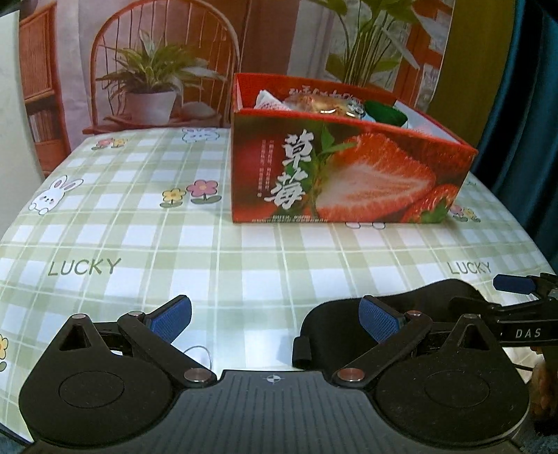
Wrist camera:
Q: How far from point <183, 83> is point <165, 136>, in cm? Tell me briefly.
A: The direct distance between point <165, 136> and point <183, 83> works out to 16.9cm.
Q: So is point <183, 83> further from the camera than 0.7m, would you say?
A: No
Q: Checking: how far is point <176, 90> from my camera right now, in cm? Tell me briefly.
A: Point <176, 90> is at a depth of 51.2cm.
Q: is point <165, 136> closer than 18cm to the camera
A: No
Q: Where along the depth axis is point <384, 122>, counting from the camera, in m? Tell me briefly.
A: Along the camera's viewing axis, point <384, 122> is 0.337m out.
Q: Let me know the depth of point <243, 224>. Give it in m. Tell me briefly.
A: From where the picture was taken, point <243, 224> is about 0.286m away.
